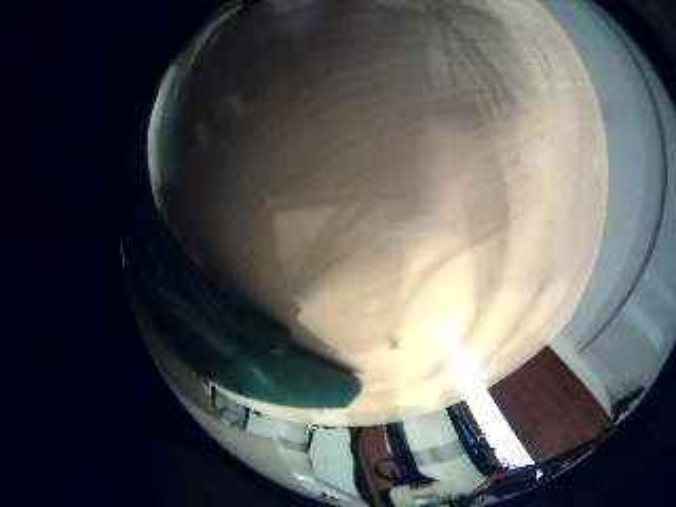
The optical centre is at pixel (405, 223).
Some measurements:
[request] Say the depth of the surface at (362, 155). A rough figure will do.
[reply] roughly 29 mm
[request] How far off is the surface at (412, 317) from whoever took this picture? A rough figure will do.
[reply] roughly 46 mm
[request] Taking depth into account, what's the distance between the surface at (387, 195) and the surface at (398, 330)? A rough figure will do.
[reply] roughly 45 mm
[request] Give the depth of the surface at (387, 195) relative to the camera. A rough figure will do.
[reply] roughly 32 mm
